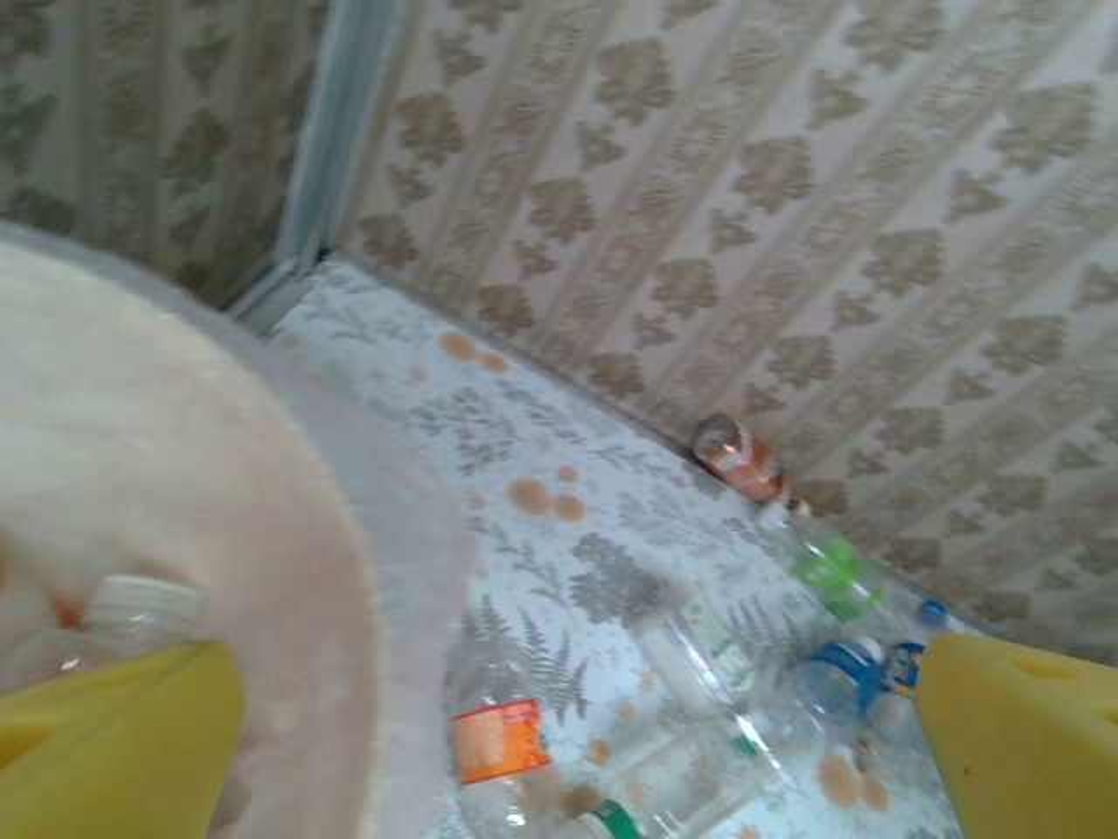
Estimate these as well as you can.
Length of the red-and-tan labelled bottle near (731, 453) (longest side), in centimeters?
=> 11.6 centimeters.
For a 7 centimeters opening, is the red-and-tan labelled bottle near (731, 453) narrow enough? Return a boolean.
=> True
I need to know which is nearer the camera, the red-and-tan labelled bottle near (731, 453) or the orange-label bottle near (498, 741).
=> The orange-label bottle.
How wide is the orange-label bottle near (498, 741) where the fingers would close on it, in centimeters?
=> 5.5 centimeters.
